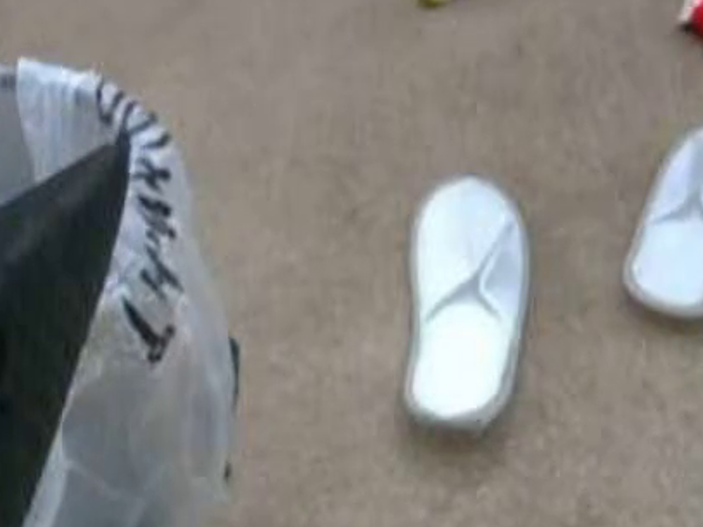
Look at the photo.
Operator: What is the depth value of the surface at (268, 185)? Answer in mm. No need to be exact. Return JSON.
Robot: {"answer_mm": 882}
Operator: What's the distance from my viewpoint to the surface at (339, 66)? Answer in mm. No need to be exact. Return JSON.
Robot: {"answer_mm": 1035}
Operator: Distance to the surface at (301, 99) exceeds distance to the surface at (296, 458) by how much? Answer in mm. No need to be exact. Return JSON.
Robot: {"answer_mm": 338}
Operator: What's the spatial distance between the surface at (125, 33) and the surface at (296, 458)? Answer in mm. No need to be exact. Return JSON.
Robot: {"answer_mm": 641}
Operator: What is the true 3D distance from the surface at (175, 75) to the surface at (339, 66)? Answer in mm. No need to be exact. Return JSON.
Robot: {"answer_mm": 205}
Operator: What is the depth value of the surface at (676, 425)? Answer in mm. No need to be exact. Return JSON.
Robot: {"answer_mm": 646}
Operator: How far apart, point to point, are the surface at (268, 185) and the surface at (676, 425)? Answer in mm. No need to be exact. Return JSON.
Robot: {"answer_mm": 443}
